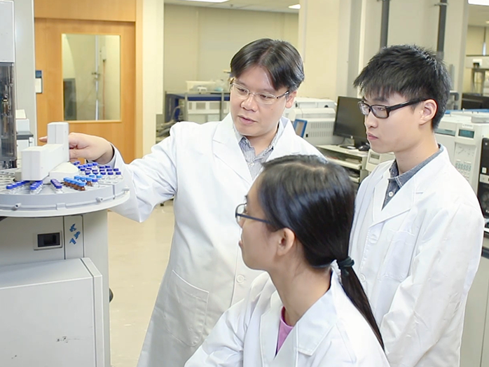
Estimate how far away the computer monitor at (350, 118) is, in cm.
427.3
